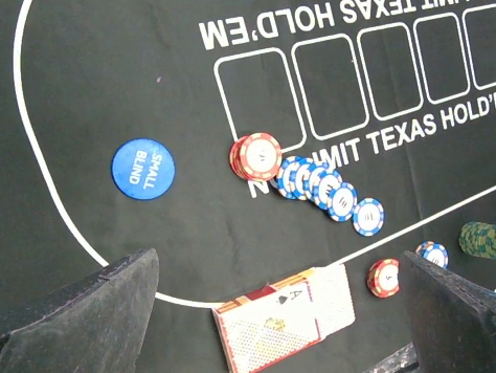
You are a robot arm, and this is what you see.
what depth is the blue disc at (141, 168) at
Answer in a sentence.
In this image, the depth of the blue disc at (141, 168) is roughly 0.330 m.
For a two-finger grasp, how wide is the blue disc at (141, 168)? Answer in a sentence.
For the blue disc at (141, 168), the width is 0.049 m.
